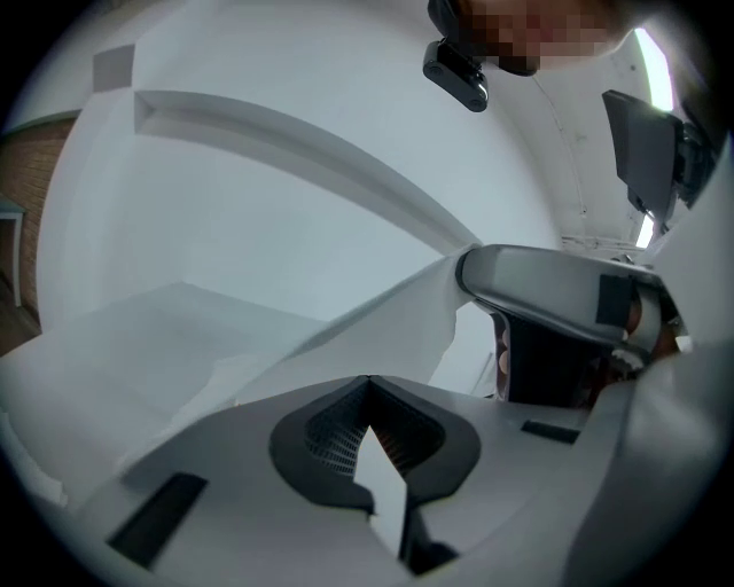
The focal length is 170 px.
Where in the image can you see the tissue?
(379,321)

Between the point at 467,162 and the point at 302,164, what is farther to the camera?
the point at 467,162

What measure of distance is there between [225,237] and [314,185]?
45.9 centimetres

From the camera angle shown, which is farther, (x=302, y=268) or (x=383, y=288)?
(x=383, y=288)

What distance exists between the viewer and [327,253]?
80.0cm

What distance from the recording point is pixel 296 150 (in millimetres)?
624

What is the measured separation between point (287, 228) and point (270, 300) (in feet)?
1.109

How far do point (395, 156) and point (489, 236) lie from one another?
83.2 cm

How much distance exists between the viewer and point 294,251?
73.6 cm

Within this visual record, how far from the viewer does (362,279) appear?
2.958 feet

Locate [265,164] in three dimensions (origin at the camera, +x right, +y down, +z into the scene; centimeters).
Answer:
(-44.4, -56.5, 58.9)

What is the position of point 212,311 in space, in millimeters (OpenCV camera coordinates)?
(-682, 80, 614)

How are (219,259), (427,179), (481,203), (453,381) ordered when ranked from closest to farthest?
(219,259) → (427,179) → (481,203) → (453,381)

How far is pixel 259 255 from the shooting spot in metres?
0.678

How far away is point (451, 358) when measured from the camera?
127.0 cm

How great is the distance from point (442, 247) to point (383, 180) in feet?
1.915

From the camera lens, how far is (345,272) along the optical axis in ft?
2.814

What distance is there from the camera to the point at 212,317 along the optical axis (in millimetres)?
613
